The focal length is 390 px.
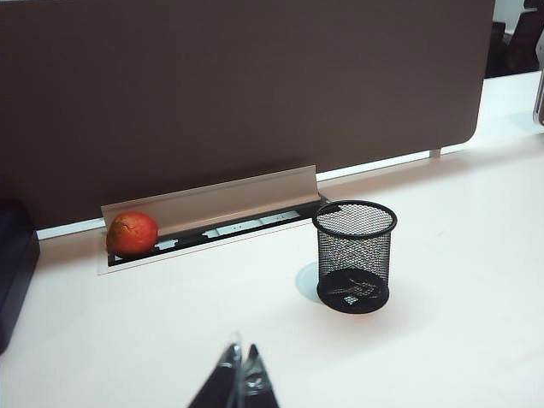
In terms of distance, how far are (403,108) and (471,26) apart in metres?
0.20

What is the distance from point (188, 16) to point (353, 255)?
16.53 inches

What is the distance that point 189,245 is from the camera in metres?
0.59

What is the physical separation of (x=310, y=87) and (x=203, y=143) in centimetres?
21.0

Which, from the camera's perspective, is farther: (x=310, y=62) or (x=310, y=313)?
(x=310, y=62)

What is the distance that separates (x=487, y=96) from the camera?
56.93 inches

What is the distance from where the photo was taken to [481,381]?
33.3cm

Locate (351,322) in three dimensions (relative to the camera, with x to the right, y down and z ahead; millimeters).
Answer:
(85, 126, 411)

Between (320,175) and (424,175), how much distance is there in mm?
208

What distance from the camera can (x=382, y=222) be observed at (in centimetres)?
43.3

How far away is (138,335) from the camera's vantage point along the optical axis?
1.377 ft

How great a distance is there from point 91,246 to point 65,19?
323 millimetres

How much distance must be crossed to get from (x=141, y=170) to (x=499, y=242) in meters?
0.55

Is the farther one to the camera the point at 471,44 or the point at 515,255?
the point at 471,44

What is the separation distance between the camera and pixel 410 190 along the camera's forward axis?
71.6 cm

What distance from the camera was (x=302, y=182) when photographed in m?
0.71

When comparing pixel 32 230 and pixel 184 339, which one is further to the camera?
pixel 32 230

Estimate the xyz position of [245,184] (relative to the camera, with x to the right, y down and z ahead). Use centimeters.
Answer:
(-4.6, -3.4, 67.8)

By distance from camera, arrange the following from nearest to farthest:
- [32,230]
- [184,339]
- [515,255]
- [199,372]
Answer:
[199,372] < [184,339] < [515,255] < [32,230]

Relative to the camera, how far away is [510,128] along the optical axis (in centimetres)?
103.0

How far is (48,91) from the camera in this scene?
1.789 feet

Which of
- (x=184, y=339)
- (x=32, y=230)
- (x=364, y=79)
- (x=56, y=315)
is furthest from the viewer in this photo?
(x=364, y=79)

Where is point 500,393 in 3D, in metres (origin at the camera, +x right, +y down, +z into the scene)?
(0.191, 0.158, 0.321)
